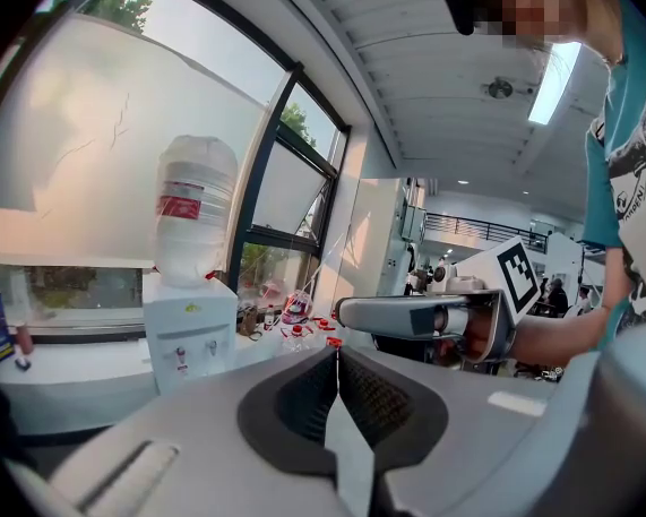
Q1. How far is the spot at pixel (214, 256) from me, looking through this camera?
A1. About 518 millimetres.

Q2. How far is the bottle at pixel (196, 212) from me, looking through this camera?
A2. About 426 millimetres.

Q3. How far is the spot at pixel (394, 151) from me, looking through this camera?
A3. About 2179 millimetres.

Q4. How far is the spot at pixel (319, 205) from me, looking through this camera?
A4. About 1806 millimetres.

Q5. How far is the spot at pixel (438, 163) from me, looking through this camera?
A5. About 2251 millimetres.

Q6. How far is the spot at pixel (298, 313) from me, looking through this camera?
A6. About 1424 millimetres.

